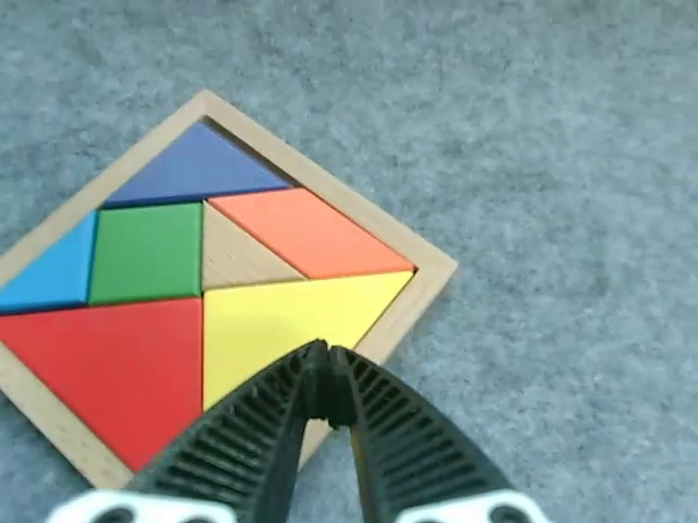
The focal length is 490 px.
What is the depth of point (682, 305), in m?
0.168
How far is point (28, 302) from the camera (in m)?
0.155
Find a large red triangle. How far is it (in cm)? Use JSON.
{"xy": [120, 365], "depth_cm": 14.8}
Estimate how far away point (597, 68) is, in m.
0.209
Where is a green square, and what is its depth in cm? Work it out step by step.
Pixel: (146, 252)
Edge pixels: (93, 257), (201, 249)
Apparent span = √((201 − 93)² + (257 − 249)²) = 108 px
Real span ≈ 3.5 cm
Distance = focal length × real span ÷ apparent span = 490 × 3.5 ÷ 108 = 15.9 cm
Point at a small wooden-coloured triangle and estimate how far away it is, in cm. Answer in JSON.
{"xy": [236, 258], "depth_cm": 16.3}
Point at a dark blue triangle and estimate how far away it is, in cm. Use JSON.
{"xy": [194, 167], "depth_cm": 18.0}
